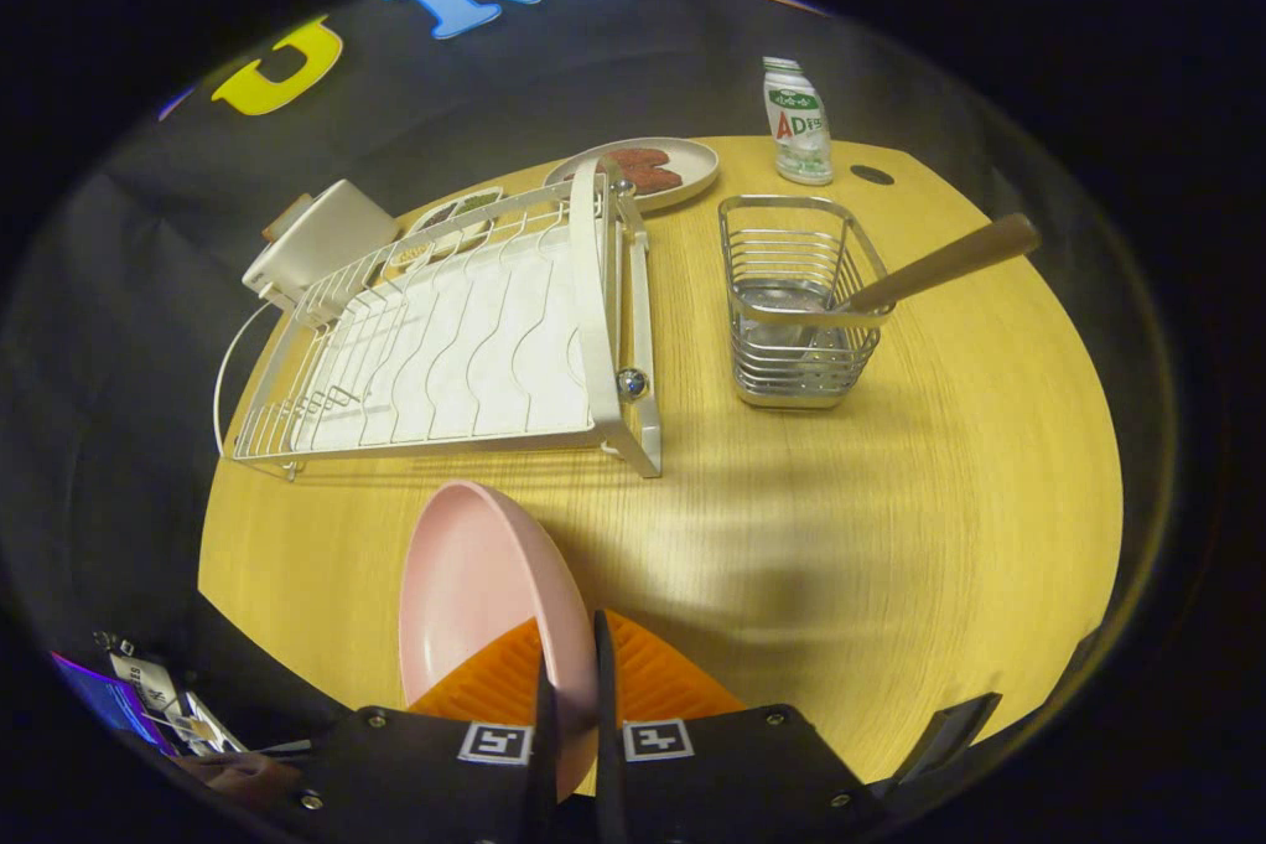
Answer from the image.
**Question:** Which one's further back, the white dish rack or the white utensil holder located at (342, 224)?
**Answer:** The white utensil holder, it's more distant.

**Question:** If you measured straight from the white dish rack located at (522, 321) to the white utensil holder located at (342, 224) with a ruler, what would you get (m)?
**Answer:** Close to 0.357 m.

